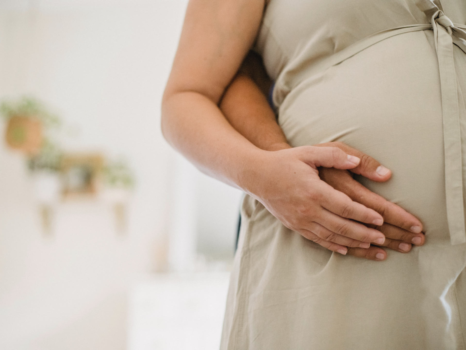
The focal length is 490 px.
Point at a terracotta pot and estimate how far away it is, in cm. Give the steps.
Position in the image: (24, 134)
Edge pixels: (11, 117), (38, 151)
Size in pixels = sqrt((38 - 11)**2 + (151 - 117)**2) = 43 px
Real size ~ 15.0 cm
Distance from the camera = focal length * real size / size in pixels = 490 * 15.0 / 43 = 170.9 cm
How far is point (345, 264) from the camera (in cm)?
42.9
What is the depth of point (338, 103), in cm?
45.0
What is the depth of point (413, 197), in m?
0.415
